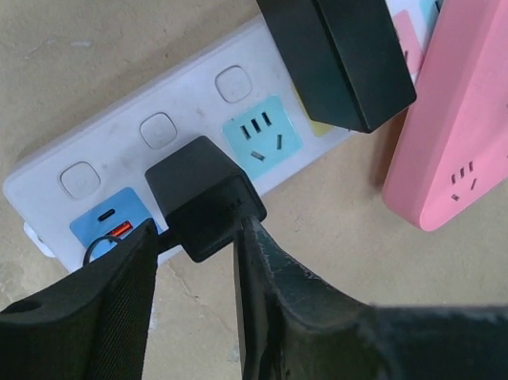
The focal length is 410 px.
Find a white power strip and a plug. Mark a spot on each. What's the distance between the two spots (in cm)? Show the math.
White power strip: pixel (227, 86), depth ~ 19.5 cm
Plug: pixel (201, 186), depth ~ 15.2 cm
Offset in the image plane ~ 4.5 cm
Depth offset = 19.5 - 15.2 = 4.3 cm
Straight-line distance = sqrt(offset in the image plane**2 + depth offset**2) = sqrt(4.5**2 + 4.3**2) = 6.2 cm
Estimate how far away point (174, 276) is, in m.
0.24
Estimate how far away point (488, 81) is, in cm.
20.1
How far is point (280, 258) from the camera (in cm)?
10.0
